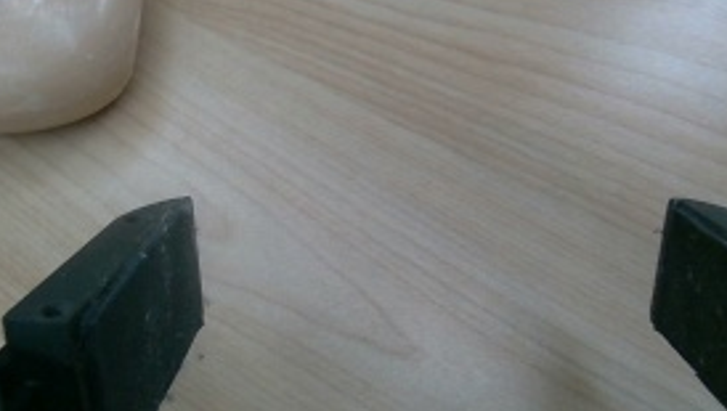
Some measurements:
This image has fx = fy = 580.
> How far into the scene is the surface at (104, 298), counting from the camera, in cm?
6.7 centimeters
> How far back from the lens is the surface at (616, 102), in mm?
149 millimeters
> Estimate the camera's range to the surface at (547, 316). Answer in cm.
12.1 centimeters
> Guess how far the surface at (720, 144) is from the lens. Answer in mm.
142 millimeters
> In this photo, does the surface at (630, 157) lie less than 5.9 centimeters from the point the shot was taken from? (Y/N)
N
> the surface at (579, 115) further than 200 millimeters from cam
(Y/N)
N
